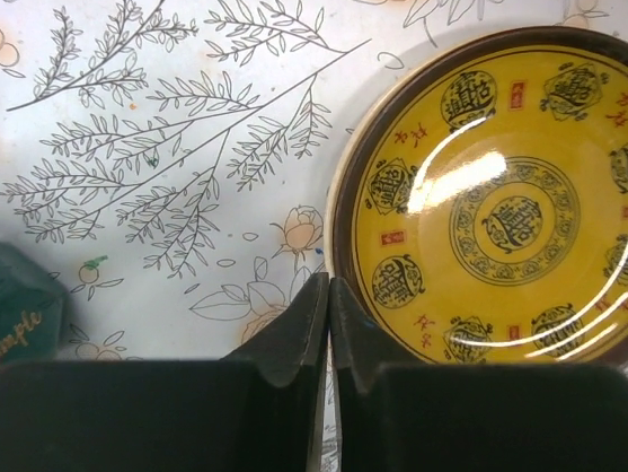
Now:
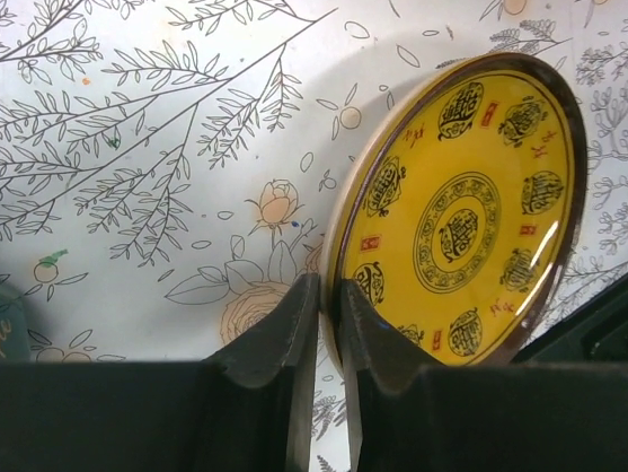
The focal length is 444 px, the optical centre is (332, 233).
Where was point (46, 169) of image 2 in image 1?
[95, 183]
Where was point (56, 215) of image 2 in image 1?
[101, 223]
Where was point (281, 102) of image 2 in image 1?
[309, 130]
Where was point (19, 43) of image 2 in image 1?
[81, 73]
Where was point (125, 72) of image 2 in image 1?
[166, 99]
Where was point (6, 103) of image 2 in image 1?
[67, 124]
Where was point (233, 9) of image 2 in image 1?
[267, 42]
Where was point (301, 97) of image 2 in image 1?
[330, 126]
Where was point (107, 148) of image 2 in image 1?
[147, 167]
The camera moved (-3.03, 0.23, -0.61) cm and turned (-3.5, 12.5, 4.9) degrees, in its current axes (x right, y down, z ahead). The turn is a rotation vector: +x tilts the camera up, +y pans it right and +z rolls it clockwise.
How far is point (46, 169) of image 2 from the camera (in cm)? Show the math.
Match in image 1: (95, 183)
Lens distortion: small
With the camera's turn undone = (95, 183) rotated by (3.5, -12.5, -4.9) degrees = (-57, 173)
Parallax in x = -57 − 46 = -103 px
Pixels from centre = -57 − 332 = -389 px
Depth = (focal length × move right − pixels from centre × move ahead) / parallax = (444 × (-3.03) − (-389) × (-0.61)) / (-103) = (-1345.32 − 237.29) / (-103) = -1582.61 / (-103) = 15.4 cm
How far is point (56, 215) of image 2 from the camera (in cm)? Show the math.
Match in image 1: (101, 223)
Lens distortion: small
With the camera's turn undone = (101, 223) rotated by (3.5, -12.5, -4.9) degrees = (-42, 220)
Parallax in x = -42 − 56 = -98 px
Pixels from centre = -42 − 332 = -374 px
Depth = (focal length × move right − pixels from centre × move ahead) / parallax = (444 × (-3.03) − (-374) × (-0.61)) / (-98) = (-1345.32 − 228.14) / (-98) = -1573.46 / (-98) = 16.1 cm
